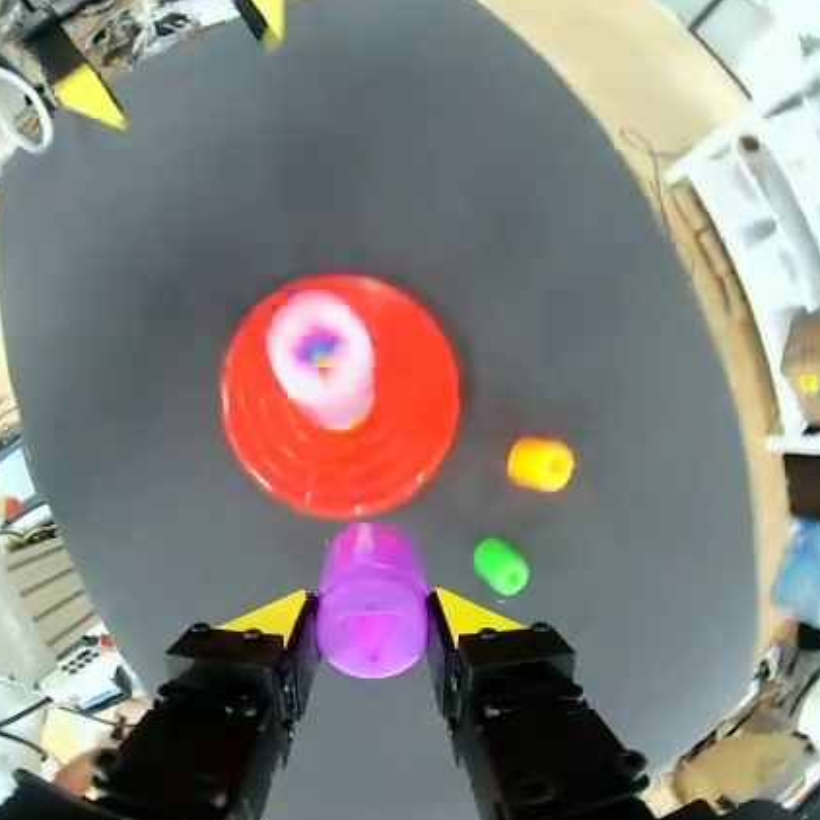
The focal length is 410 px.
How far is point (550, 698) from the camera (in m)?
0.067
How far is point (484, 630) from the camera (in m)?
0.088
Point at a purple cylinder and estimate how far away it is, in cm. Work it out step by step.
Position in the image: (374, 601)
Edge pixels: (319, 601), (426, 601)
Size in pixels = 426 − 319 = 107 px
Actual size ≈ 2.9 cm
Depth = focal length × actual size / size in pixels = 410 × 2.9 / 107 = 11.1 cm
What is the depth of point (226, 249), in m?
0.287
